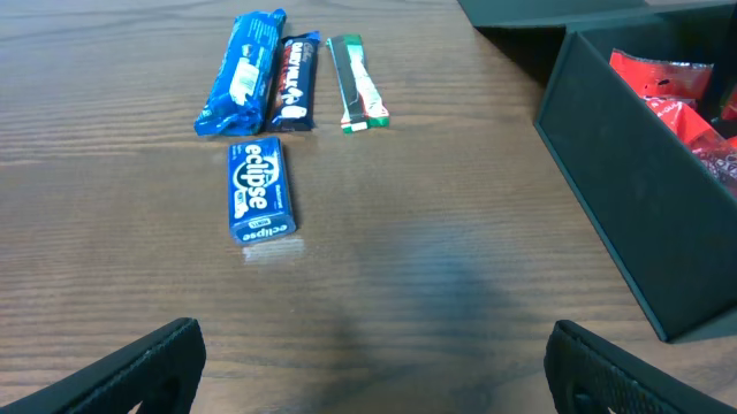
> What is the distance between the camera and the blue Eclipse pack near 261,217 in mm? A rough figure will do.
234
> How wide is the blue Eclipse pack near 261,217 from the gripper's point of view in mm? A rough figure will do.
37
